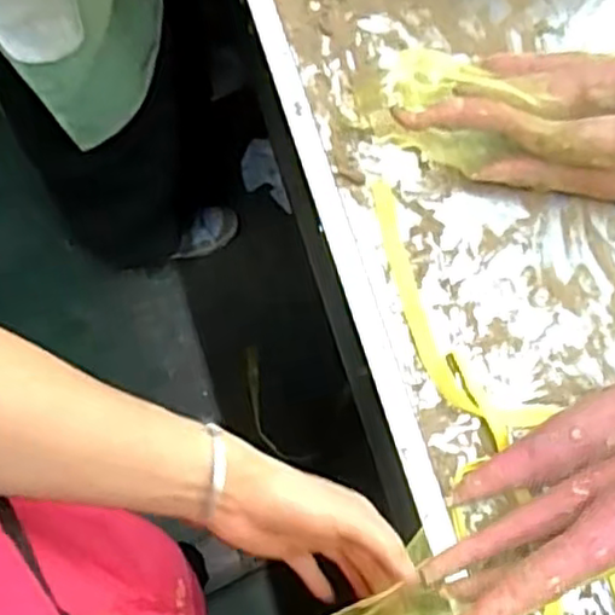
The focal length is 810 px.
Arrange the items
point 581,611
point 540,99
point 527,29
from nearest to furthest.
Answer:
1. point 581,611
2. point 540,99
3. point 527,29

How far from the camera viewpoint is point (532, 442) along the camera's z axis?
556 millimetres

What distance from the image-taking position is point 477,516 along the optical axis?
1.892 feet

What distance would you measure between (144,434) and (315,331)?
991mm

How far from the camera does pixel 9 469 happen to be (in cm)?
42.0

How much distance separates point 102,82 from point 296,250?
0.64 m

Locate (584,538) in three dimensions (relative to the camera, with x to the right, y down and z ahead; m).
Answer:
(0.177, 0.148, 0.492)

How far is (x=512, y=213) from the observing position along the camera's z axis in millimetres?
659

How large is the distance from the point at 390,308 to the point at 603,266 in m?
0.17

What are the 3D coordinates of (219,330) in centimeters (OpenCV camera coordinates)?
(-15.1, 4.5, 146.1)

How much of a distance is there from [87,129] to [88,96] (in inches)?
1.63

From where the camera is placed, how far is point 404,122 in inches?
24.41

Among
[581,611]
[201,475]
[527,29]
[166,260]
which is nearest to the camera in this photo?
[201,475]

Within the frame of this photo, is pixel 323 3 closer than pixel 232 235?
Yes

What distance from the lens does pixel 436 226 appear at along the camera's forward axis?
65.7 centimetres

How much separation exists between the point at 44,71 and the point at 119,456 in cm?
53.7

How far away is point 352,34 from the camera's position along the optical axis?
71.7cm

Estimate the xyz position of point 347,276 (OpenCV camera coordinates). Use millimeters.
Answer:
(32, -22, 632)

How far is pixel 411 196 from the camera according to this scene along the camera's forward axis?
66.6cm

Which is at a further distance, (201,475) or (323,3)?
(323,3)

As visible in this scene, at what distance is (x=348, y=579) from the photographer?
1.842ft

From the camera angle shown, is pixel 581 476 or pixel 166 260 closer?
pixel 581 476

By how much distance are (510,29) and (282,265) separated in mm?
812
